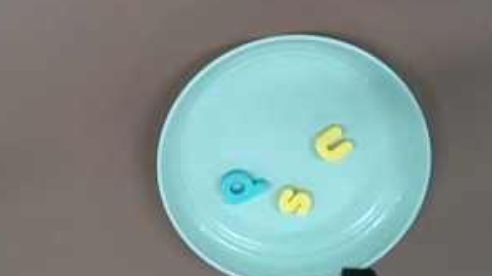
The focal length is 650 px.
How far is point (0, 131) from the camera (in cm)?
49.2
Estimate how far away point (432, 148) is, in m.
0.487
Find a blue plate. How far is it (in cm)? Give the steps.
Pixel: (248, 119)
Opposite edges: (158, 161), (430, 161)
Size in the image = 430 - 158 = 272 px
Actual size ≈ 19.6 cm
Depth = focal length × actual size / size in the image = 650 × 19.6 / 272 = 46.8 cm
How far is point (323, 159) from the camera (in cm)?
48.7
